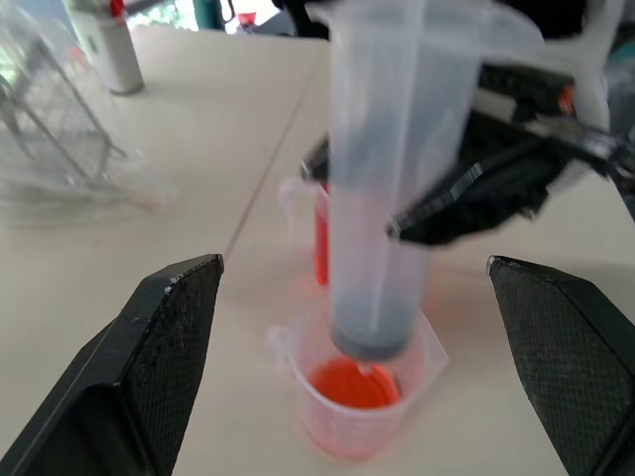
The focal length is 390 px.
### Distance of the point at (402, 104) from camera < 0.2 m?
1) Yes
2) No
1

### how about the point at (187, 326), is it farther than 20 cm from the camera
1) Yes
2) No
2

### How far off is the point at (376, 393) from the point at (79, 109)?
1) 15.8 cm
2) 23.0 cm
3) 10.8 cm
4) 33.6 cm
4

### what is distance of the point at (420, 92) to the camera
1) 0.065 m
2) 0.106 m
2

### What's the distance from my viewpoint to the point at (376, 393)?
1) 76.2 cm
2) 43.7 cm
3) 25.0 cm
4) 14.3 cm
3

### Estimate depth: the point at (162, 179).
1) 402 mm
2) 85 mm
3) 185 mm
1

